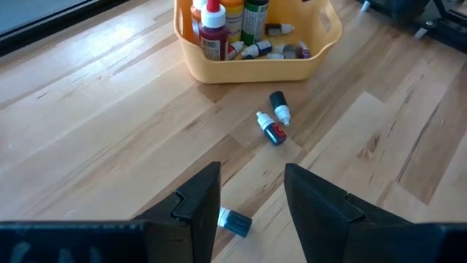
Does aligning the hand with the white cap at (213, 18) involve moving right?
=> no
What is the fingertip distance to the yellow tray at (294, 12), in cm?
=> 35.3 centimetres
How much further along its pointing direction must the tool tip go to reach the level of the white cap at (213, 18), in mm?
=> 196 millimetres
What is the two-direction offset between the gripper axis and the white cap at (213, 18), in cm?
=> 3.5 centimetres left; 8.6 centimetres up
